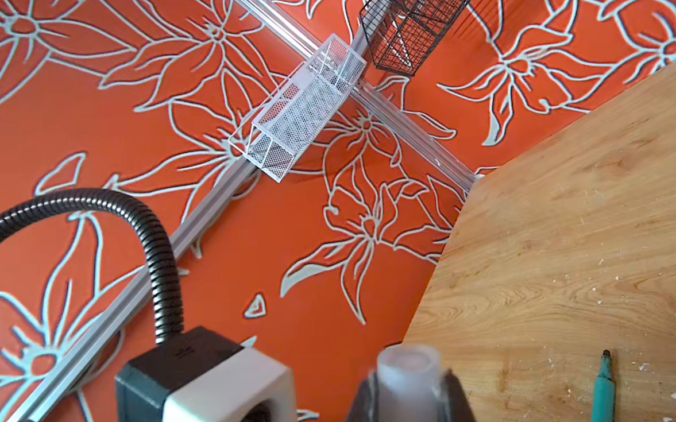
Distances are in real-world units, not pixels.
Q1. distance the spot at pixel (341,235) and the spot at pixel (37,313)
A1. 46.7 cm

Q2. What's the depth to the spot at pixel (341,235)?
A2. 81.4 cm

Q3. At what distance from the camera does the spot at pixel (182,87) appear?
A3. 80.2 cm

Q4. Which has the larger distance to the camera, the spot at pixel (532,179) or the spot at pixel (579,259)?
A4. The spot at pixel (532,179)

Q5. Compute the norm of the vector from the spot at pixel (181,375) to the spot at pixel (182,87).
A5. 76.6 cm

